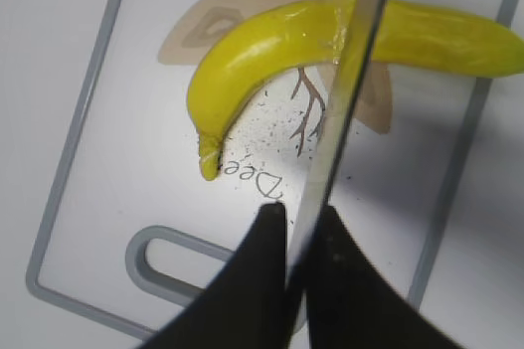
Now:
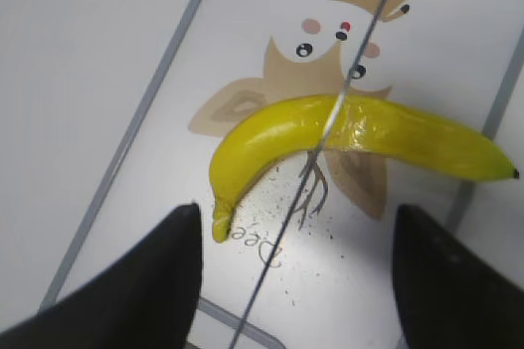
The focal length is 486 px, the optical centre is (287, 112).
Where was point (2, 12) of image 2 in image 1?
out of view
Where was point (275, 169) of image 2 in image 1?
[263, 93]
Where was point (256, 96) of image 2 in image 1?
[230, 12]
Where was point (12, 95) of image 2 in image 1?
out of view
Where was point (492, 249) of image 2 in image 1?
[513, 150]
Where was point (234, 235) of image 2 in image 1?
[226, 170]
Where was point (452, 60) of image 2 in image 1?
out of view
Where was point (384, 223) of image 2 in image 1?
[391, 137]
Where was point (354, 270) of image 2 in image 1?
[363, 192]
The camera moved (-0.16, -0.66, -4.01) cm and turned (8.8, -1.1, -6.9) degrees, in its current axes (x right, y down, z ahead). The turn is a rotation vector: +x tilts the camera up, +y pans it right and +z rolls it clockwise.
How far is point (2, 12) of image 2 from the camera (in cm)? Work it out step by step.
Same point in image 1: out of view, so can't triangulate
Depth by eye ≈ 37.0 cm
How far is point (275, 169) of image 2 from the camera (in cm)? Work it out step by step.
Same point in image 1: (263, 93)
Lens distortion: small
With the camera's turn undone = (263, 93) rotated by (-8.8, 1.1, 6.9) degrees = (270, 165)
Parallax in x = 270 - 275 = -5 px, too small to triangulate
Depth by eye ≈ 32.1 cm
